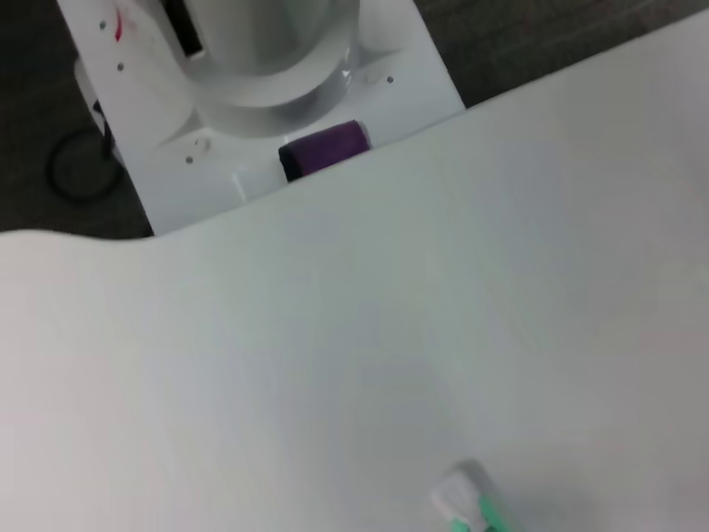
Please give distance of point (207, 282) from point (447, 241). Measure in inches. Roughly is fine.
About 4 in.
Depth estimate for point (497, 93), please. Measure in inches. Roughly is fine.
About 43 in.
Which of point (207, 282) and point (143, 115) is at the front, depth-wise?
Point (207, 282).
Is point (645, 129) nearer than 17 in to the camera or not?
Yep.
Give me the depth of point (561, 480). Measure in inches. Roughly is fine.
About 10 in.
